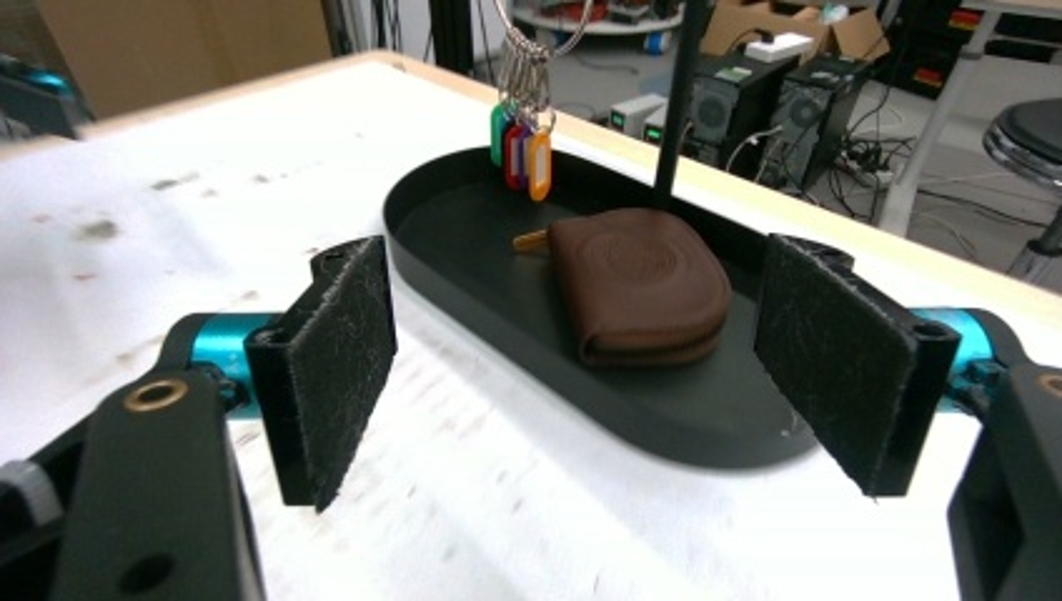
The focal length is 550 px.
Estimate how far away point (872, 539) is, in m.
0.208
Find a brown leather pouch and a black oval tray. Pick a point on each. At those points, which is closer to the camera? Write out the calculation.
Brown leather pouch: at (639, 289), depth ≈ 27.8 cm
Black oval tray: at (437, 226), depth ≈ 37.0 cm
Depths: 27.8 < 37.0
Closer: brown leather pouch
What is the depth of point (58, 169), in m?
0.438
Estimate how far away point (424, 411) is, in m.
0.255
